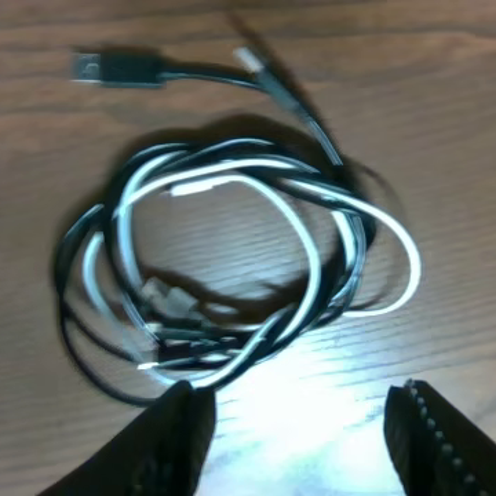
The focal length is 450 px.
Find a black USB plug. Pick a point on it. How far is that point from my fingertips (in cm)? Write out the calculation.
Where the fingertips would meet: pixel (297, 406), depth ≈ 9.5 cm
Black USB plug: pixel (110, 68), depth ≈ 20.2 cm
Forward = object depth − fingertip depth = 20.2 − 9.5 = 10.7 cm
Right of the fingertips ≈ -8.6 cm
Down from the fingertips ≈ -11.5 cm
Straight-line distance = √(forward² + right² + down²) = √(10.7² + (-8.6)² + (-11.5)²) = 17.9 cm
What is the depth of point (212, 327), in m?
0.238
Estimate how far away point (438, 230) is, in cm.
24.2
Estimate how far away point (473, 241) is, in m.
0.246
